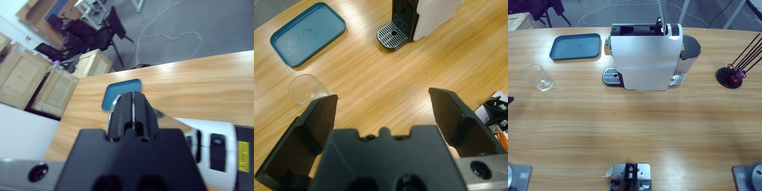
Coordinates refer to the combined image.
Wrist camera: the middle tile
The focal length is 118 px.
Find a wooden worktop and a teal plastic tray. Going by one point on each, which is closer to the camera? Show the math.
Wooden worktop: at (385, 83), depth ≈ 35.8 cm
Teal plastic tray: at (308, 32), depth ≈ 40.1 cm
Compare the depths: 35.8 < 40.1
Closer to the camera: wooden worktop
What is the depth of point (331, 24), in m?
0.405
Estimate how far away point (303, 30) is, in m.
0.404
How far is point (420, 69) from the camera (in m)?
0.365
